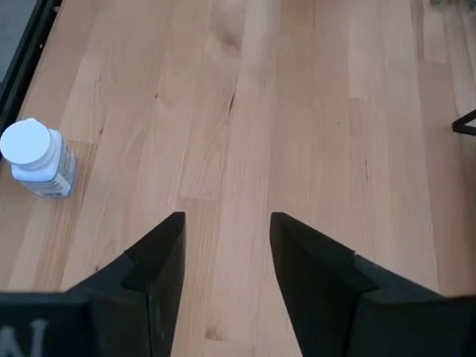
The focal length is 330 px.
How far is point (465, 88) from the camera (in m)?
0.426
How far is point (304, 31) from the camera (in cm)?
43.5
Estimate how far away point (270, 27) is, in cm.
43.1
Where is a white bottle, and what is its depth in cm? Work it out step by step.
Position in the image: (37, 153)
Opposite edges: (22, 183), (58, 133)
Size in the image = sqrt((58 - 22)^2 + (183 - 133)^2) = 62 px
True size ≈ 5.3 cm
Depth = focal length * true size / size in the image = 330 * 5.3 / 62 = 28.2 cm
